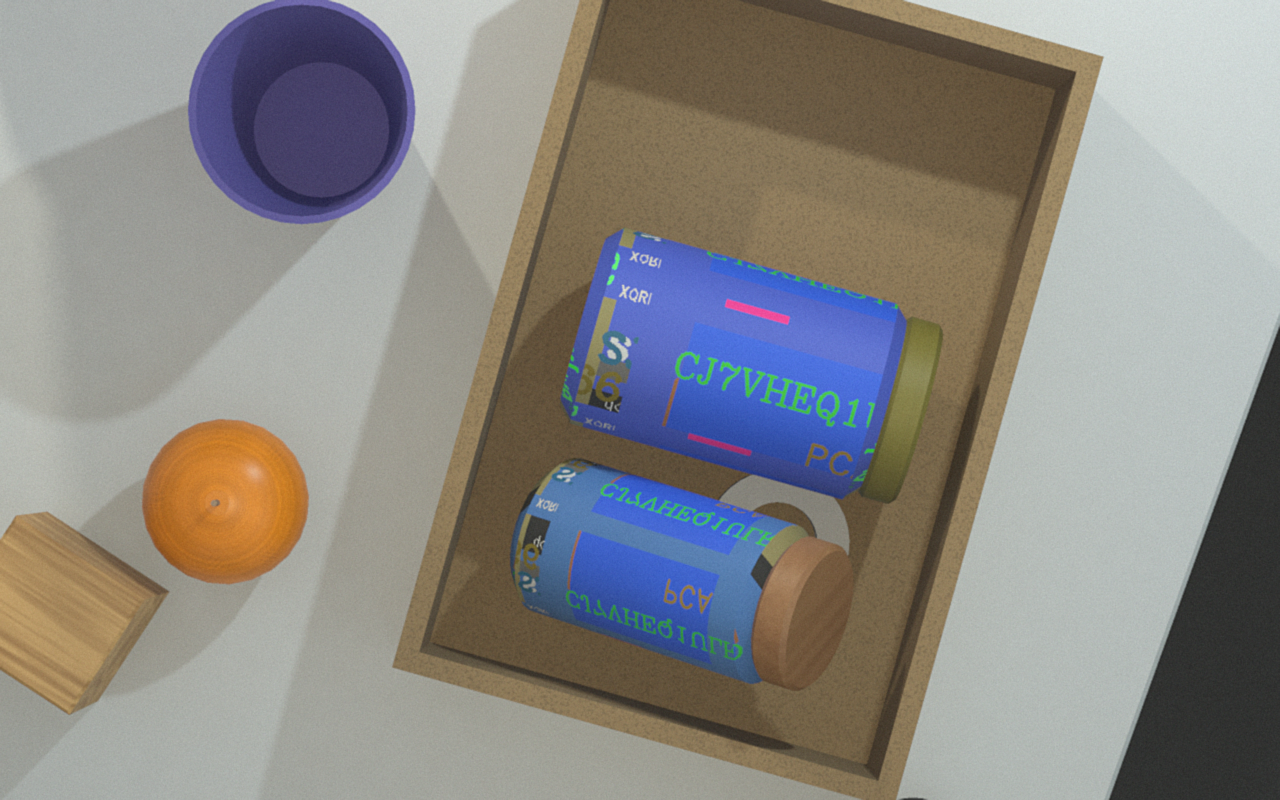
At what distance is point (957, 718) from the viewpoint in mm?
1492

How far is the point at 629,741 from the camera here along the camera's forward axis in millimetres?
1492

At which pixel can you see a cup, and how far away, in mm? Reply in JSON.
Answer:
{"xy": [301, 110], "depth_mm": 1491}

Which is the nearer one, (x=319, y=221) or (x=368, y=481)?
(x=319, y=221)

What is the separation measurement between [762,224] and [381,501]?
19.0 cm

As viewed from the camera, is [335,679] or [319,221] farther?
[335,679]

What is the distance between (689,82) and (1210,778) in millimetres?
824

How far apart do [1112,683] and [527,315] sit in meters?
0.279

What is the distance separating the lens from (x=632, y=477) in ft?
4.731

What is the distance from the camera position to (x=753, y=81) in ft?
4.894

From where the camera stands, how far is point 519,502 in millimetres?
1490

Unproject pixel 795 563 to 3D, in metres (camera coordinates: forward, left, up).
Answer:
(1.392, -0.059, -0.062)

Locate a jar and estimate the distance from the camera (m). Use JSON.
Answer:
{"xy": [681, 574], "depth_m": 1.401}

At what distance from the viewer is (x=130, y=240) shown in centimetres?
149.4

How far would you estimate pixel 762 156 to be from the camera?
4.893 ft

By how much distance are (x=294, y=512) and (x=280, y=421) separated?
5.8 cm

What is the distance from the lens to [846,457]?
1.418 meters

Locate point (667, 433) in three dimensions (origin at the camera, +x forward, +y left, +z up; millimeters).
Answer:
(1429, -11, -13)
